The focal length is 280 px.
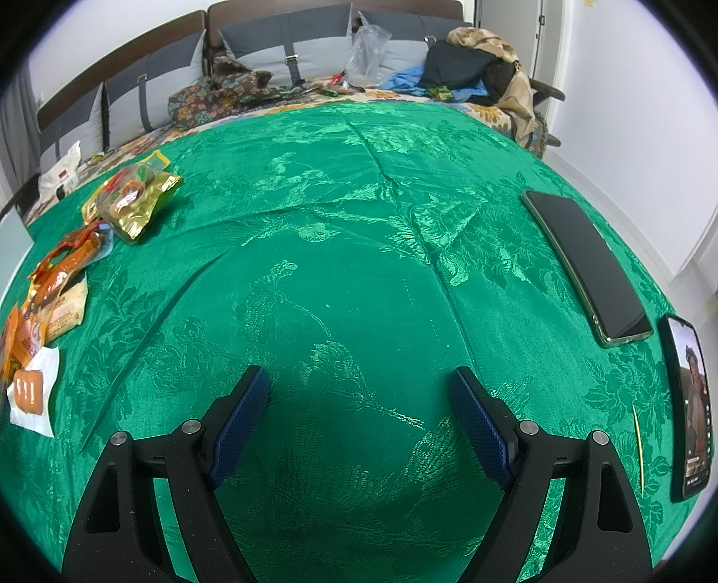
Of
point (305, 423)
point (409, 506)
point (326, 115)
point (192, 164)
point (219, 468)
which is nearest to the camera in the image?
point (219, 468)

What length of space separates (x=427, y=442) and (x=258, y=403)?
7.1 cm

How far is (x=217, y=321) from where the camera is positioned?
139 millimetres

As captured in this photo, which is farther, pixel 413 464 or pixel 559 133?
pixel 559 133

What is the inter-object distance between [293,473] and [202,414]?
52 mm

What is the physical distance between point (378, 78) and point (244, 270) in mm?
1145

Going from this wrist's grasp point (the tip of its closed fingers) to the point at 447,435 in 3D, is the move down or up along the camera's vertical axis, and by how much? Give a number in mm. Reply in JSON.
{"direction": "down", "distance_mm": 22}

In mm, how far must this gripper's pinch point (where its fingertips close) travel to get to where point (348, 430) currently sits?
31

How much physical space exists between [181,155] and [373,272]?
14.46 inches

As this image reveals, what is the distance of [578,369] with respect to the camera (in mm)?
114

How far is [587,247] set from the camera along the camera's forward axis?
0.541 ft

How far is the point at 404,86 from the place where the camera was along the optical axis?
83.7 cm

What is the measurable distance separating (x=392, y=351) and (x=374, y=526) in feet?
0.262

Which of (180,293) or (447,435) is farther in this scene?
(180,293)

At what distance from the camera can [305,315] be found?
141mm

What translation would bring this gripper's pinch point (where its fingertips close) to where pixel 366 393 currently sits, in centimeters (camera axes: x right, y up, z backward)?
(0.4, -0.5, 1.3)

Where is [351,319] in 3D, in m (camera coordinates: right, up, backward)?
(-0.002, -0.011, -0.139)

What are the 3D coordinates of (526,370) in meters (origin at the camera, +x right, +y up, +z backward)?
(0.087, -0.037, -0.117)

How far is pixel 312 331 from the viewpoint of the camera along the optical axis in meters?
0.135

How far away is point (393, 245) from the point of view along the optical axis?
0.172m

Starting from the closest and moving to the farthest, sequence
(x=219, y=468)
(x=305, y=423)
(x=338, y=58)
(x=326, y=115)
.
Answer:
(x=219, y=468) < (x=305, y=423) < (x=326, y=115) < (x=338, y=58)

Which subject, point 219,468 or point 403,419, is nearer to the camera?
point 219,468

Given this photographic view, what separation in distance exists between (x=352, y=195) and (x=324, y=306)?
0.356 feet

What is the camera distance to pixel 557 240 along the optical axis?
0.169 meters

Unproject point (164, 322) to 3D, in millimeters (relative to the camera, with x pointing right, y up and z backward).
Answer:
(-115, -15, -138)

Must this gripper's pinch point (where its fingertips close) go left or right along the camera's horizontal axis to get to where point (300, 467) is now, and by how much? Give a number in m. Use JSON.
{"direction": "left", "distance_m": 0.023}

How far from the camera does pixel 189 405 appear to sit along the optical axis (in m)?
0.109
